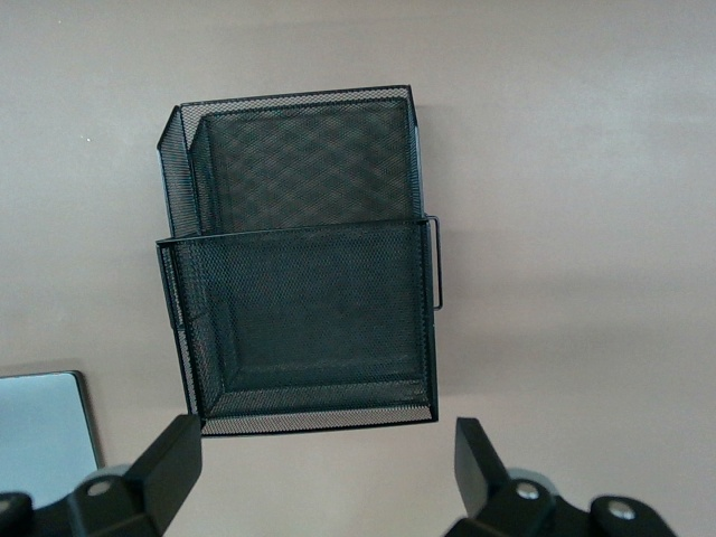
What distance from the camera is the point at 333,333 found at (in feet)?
1.822

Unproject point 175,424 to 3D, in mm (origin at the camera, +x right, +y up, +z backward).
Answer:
(-60, -50, -139)

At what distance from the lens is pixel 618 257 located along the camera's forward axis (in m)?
0.538

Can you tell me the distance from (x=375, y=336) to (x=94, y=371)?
381 mm

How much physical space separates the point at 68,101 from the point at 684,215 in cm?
76.0

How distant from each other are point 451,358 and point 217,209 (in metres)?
0.351

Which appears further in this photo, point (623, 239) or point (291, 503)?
point (291, 503)

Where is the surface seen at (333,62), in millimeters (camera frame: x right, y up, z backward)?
(-31, 243, -502)

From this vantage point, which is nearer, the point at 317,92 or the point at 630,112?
the point at 317,92

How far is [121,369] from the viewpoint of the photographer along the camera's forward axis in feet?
1.888

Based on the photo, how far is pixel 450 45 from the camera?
0.497 metres

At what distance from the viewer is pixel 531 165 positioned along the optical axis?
1.704 feet

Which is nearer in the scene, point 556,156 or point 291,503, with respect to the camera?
point 556,156

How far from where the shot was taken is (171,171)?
16.59 inches

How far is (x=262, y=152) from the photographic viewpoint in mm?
520

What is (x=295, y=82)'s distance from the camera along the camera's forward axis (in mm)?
507

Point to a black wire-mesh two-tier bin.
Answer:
[301,279]

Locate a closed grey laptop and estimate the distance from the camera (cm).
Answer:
[40,430], 58.9 cm

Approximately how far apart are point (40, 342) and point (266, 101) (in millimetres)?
438
